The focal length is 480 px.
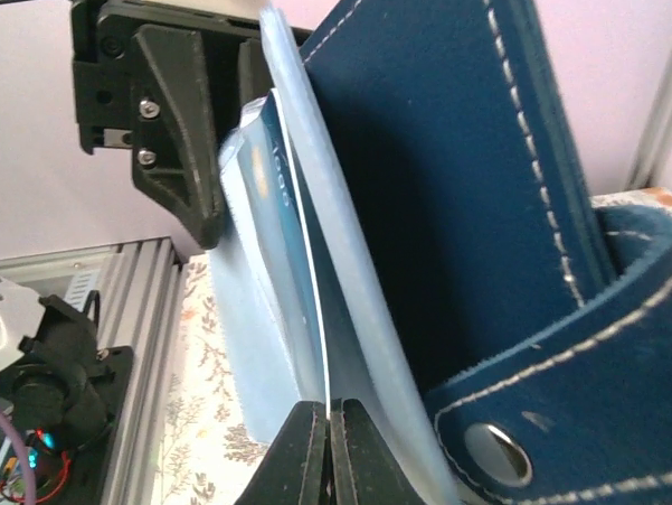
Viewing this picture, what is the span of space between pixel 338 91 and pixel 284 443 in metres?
0.064

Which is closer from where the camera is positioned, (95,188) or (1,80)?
(1,80)

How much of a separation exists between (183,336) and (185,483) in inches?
7.13

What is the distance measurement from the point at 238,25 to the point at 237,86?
27mm

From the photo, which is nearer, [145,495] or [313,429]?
[313,429]

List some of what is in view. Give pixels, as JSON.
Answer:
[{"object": "card", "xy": [287, 250]}]

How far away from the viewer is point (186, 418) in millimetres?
487

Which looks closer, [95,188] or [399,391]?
[399,391]

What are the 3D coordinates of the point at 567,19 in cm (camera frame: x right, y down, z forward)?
(28.2, -28.3, 58.7)

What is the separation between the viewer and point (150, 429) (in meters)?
0.480

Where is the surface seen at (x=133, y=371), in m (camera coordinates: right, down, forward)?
(-0.227, 0.133, 0.530)

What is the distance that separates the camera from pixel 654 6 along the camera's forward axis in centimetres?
58.9

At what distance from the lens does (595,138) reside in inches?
27.54

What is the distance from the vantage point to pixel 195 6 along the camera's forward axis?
0.188 metres

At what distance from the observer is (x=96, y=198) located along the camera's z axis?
0.663m

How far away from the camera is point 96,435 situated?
0.454m

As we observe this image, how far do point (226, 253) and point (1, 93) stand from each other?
0.580 meters

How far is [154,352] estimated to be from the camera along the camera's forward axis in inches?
22.10
